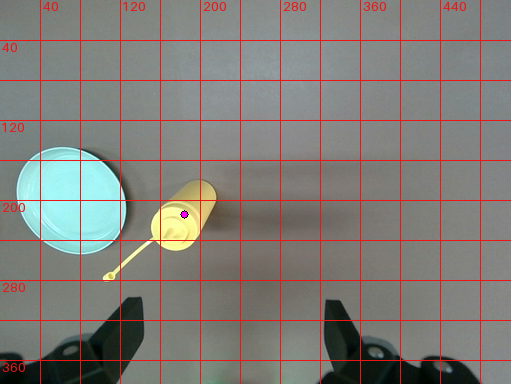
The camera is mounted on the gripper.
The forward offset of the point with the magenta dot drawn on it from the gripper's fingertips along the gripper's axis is 23.4 centimeters.
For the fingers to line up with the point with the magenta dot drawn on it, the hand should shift 8.0 centimeters left.
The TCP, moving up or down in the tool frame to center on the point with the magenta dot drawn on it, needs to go 0.5 centimeters up.
